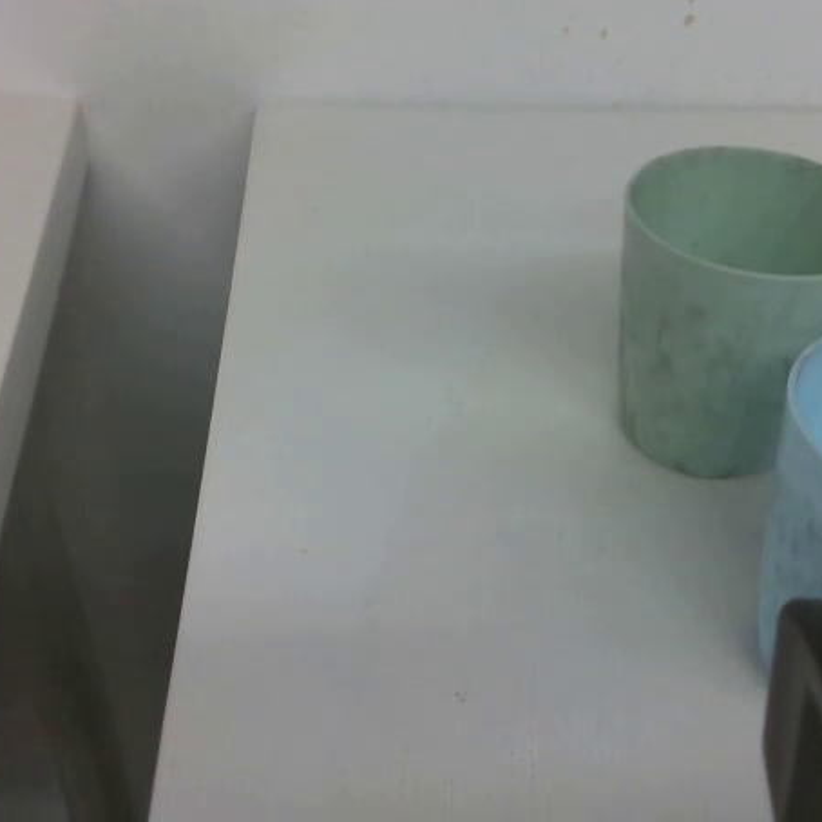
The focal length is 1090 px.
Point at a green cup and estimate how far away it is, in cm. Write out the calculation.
Location: (754, 247)
Edges: (745, 474), (763, 150)
Apparent span = sqrt((763 - 745)^2 + (474 - 150)^2) = 324 px
Real span ≈ 10.8 cm
Depth = focal length * real span / apparent span = 1090 * 10.8 / 324 = 36.3 cm
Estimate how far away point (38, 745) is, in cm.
75.4
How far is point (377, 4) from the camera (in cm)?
57.8
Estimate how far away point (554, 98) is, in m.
0.62
